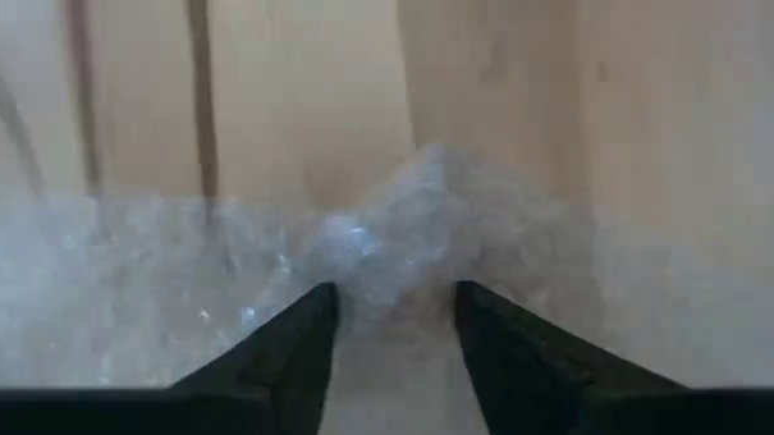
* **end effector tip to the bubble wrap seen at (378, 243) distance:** 1.9 centimeters
